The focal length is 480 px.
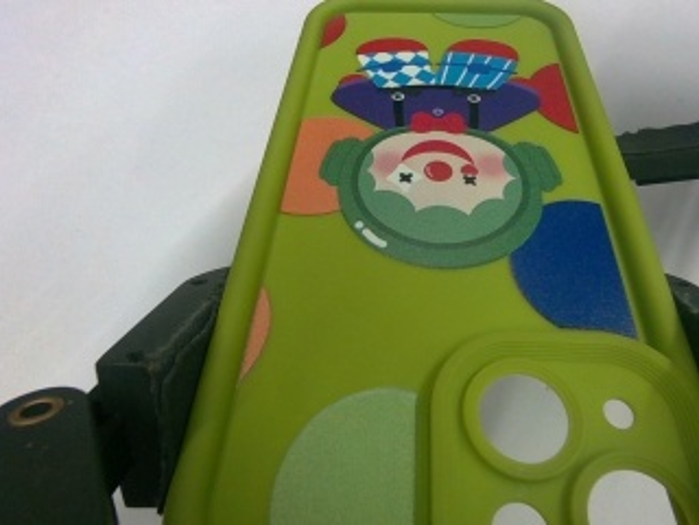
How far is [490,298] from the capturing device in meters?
0.073

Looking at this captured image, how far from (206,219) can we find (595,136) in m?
0.166

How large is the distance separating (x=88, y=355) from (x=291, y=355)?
14.3cm

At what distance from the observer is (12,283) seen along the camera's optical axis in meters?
0.199

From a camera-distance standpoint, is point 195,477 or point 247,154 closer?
point 195,477

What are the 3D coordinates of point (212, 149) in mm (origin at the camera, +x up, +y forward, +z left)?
(54, 233, 65)

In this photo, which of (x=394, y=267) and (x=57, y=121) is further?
(x=57, y=121)

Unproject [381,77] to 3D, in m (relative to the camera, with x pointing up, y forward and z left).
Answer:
(0.042, 0.107, -0.007)

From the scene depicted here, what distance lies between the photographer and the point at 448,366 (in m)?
0.067

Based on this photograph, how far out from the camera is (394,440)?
0.064 m

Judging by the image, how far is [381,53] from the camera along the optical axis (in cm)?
11.4

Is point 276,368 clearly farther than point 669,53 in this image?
No

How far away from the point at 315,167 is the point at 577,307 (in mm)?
54

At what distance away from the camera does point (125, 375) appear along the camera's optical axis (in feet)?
0.207

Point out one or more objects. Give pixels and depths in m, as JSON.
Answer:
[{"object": "case", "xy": [440, 272], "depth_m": 0.077}]

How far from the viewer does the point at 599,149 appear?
0.287ft

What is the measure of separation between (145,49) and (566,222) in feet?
0.879

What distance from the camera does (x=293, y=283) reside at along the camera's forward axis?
0.079 m
